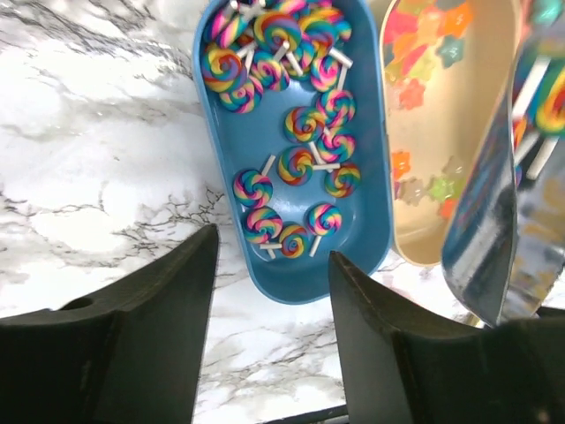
Estimate the true distance between the beige tray at <441, 212> and the blue oval tray at <371, 221>. about 78 millimetres
Estimate the true distance between the spot at pixel <42, 281> and the spot at pixel <153, 380>. about 186 millimetres
Estimate the true distance between the spot at pixel <436, 54> and the spot at pixel <176, 160>. about 196 millimetres
Estimate the true distance between the spot at pixel <114, 336> and the spot at pixel <292, 50>. about 172 millimetres
Under 200 millimetres from the camera, the blue oval tray at <371, 221>? no
Nearer to camera: the beige tray at <441, 212>, or the spot at pixel <42, 281>? the spot at pixel <42, 281>
